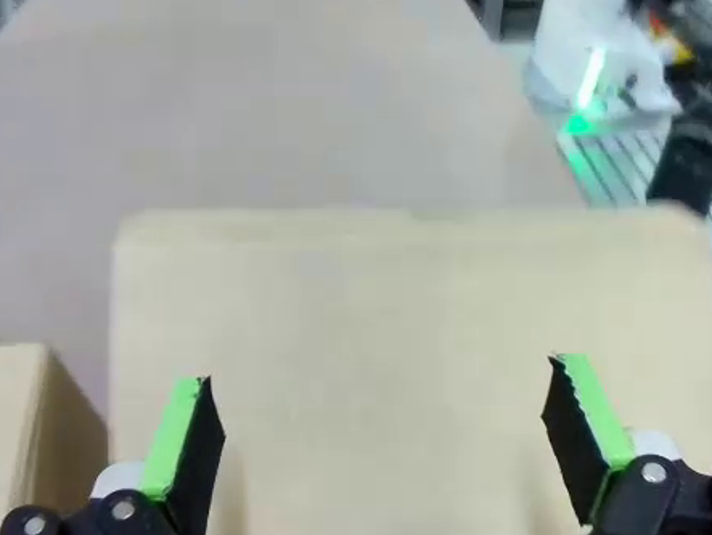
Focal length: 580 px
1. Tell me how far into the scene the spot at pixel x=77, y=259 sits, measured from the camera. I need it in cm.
Approximately 36.3 cm
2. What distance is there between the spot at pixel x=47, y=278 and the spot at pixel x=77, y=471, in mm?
Approximately 178 mm
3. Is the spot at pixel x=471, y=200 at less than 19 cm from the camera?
No
